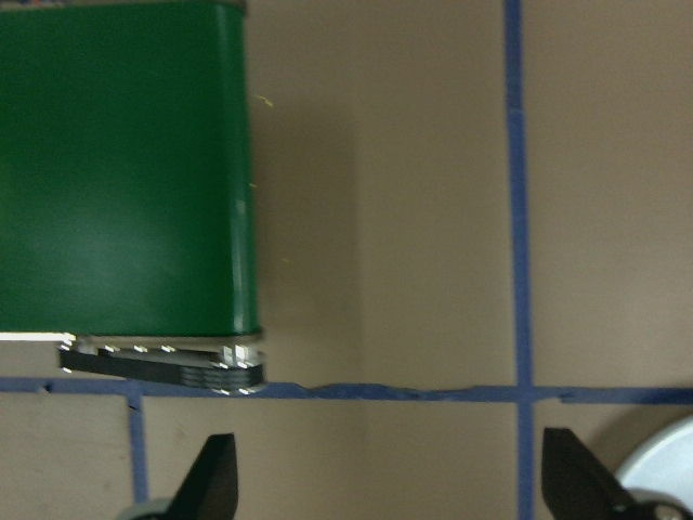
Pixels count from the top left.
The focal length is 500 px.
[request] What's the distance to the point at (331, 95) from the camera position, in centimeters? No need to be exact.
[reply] 29 cm
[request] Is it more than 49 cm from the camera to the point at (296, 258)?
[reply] No
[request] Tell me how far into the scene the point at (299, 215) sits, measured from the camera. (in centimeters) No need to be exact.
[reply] 30 cm
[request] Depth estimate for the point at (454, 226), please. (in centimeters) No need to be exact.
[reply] 29 cm
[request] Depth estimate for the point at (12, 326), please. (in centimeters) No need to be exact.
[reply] 24 cm
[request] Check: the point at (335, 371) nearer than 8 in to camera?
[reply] No
